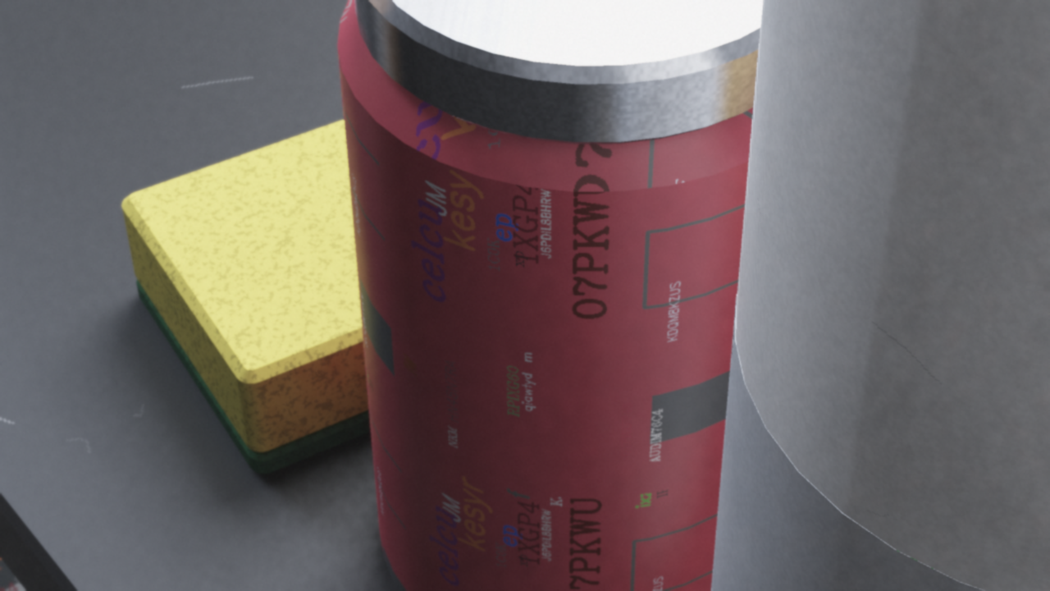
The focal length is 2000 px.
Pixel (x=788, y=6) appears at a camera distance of 203 mm.
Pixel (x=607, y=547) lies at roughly 366 mm from the camera.
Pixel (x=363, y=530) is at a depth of 430 mm.
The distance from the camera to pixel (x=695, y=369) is 340 mm.
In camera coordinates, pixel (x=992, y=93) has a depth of 179 mm.
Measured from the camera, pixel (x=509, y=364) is 338 mm away.
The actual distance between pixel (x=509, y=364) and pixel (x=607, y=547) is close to 48 mm.
